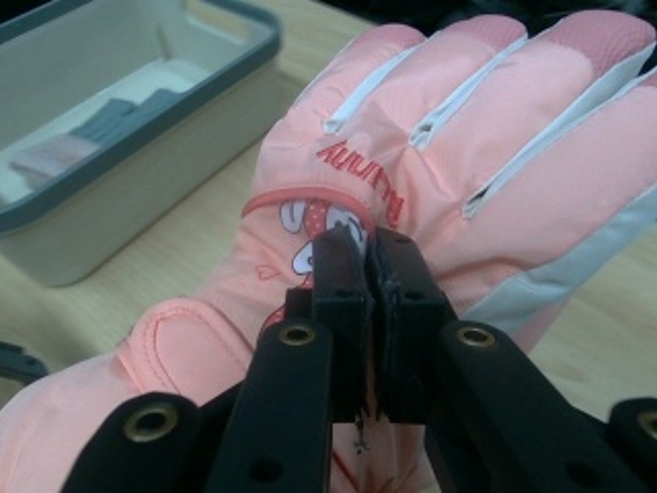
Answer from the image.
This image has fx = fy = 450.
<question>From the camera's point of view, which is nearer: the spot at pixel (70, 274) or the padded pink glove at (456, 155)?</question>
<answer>the padded pink glove at (456, 155)</answer>
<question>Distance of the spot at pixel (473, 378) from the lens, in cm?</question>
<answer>6.1 centimetres</answer>
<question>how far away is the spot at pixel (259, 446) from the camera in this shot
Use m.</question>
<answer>0.050 metres</answer>
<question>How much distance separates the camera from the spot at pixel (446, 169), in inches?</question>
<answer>4.5 inches</answer>
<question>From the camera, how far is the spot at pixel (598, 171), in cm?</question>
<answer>9.7 centimetres</answer>
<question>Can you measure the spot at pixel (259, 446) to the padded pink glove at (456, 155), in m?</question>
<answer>0.088 metres</answer>
